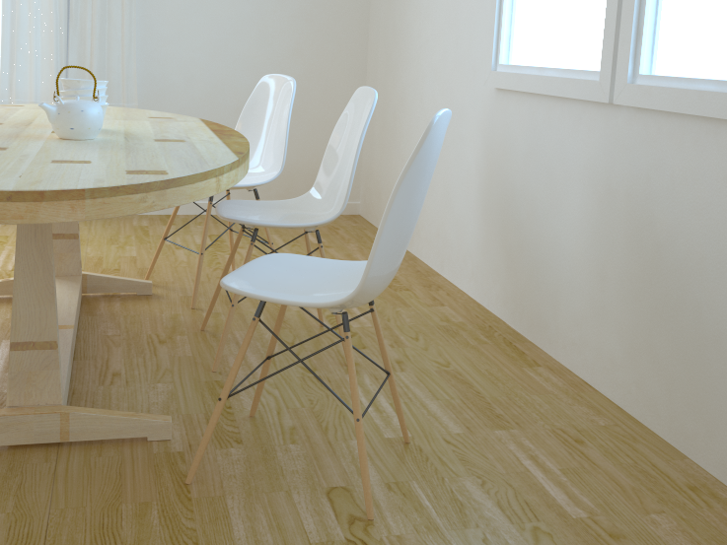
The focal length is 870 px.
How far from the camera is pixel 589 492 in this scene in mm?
2181

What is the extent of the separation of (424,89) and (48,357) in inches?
101

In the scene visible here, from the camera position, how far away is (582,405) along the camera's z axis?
2.69 meters

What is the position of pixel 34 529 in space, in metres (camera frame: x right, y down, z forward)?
(-0.69, 0.53, 1.87)

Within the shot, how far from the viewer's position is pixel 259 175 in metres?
3.62

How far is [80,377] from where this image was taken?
8.75ft

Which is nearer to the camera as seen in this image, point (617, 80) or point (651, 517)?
point (651, 517)

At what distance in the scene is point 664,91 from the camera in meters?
2.33

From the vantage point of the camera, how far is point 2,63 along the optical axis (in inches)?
180

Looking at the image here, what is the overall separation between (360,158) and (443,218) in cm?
142

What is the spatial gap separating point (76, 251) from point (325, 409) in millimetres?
1374

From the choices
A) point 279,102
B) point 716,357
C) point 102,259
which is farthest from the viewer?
point 102,259

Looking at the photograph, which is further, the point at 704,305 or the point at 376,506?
the point at 704,305

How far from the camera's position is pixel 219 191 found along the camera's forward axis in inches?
83.1

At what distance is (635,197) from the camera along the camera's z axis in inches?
101

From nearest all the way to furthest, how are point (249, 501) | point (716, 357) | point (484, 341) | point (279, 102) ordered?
point (249, 501), point (716, 357), point (484, 341), point (279, 102)

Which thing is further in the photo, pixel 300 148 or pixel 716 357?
pixel 300 148

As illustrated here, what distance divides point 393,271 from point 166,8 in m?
3.38

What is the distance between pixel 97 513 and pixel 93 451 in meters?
0.30

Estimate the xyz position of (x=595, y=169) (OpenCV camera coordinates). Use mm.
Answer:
(735, -329, 2770)

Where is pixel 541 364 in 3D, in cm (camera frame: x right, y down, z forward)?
(60, 31, 302)

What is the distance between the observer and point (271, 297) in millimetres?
1944

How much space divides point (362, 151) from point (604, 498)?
3.47m
